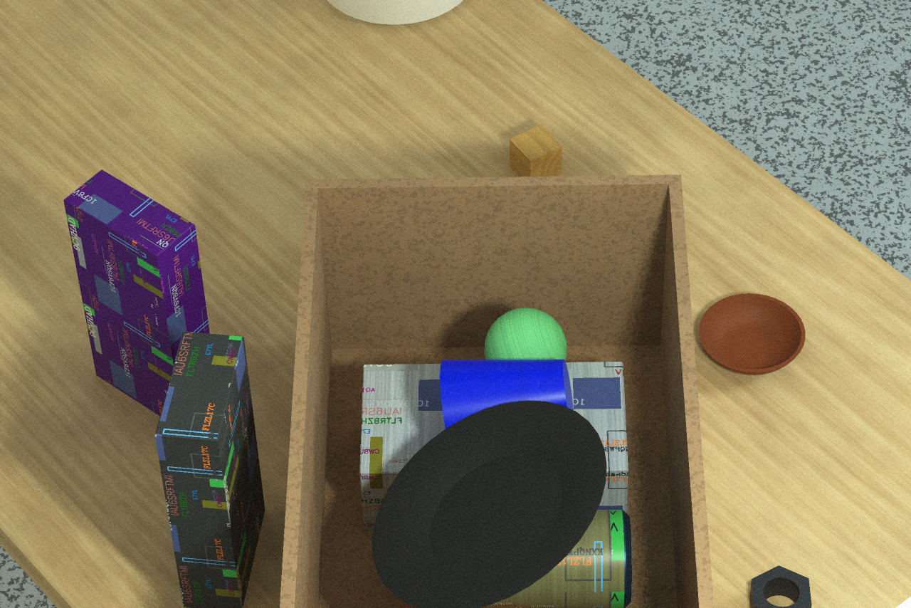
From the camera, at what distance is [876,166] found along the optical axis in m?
2.96

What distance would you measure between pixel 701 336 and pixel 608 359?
0.230 feet

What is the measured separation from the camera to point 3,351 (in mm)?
1955

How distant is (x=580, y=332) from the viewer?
1931 mm

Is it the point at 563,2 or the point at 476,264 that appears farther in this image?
the point at 563,2

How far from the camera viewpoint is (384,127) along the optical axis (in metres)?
2.11

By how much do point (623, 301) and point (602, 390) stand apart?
106 millimetres

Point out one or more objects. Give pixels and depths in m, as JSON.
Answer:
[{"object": "cube", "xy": [536, 154], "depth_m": 2.042}, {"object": "ball", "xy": [525, 337], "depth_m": 1.784}]

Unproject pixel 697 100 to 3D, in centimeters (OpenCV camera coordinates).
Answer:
(27.9, -23.5, 304.4)

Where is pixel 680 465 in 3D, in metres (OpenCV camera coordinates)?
(0.148, 0.106, 1.735)

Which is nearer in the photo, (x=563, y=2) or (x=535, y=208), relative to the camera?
(x=535, y=208)

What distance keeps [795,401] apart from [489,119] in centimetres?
37.2

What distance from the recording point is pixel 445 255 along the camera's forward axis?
6.140ft

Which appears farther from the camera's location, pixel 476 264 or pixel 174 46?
pixel 174 46

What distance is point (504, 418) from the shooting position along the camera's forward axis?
5.646 feet

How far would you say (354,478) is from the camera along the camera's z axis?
1.86 metres

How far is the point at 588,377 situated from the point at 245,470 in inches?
9.82

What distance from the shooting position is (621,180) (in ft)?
5.97
